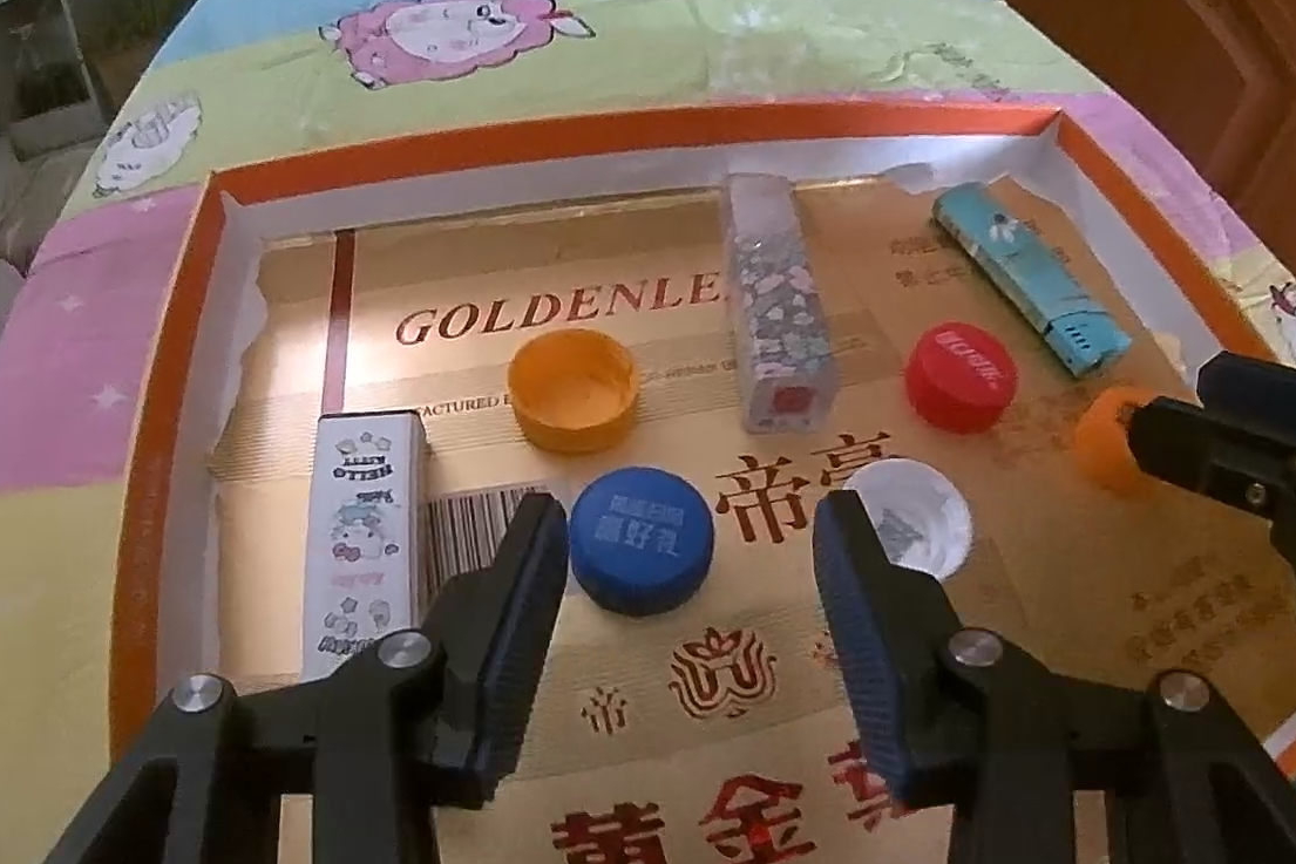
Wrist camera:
If a reach ended at the floral lighter located at column 774, row 310 instead of the upturned orange cap located at column 572, row 387, which way must the arm go to fix it, right or left?
a: left b: right
a
In the OpenGL convention, where the camera looks down the negative z axis, which object has the more negative z value, the teal lighter located at column 1030, row 279 or the blue cap located at column 642, row 538?
a: the teal lighter b: the blue cap
a
Reading the objects left to right like words in a sentence, does the white cap located at column 921, row 523 come before or after the blue cap located at column 642, row 538?
a: after b: before
a
After rotating the image 180 degrees, is the teal lighter located at column 1030, row 279 on the right or left of the white Hello Kitty lighter located at column 367, row 538?
a: right b: left
b
If this photo were rotated 90 degrees counterclockwise, would the upturned orange cap located at column 572, row 387 be above or below the red cap located at column 959, row 375?
a: below b: above
a
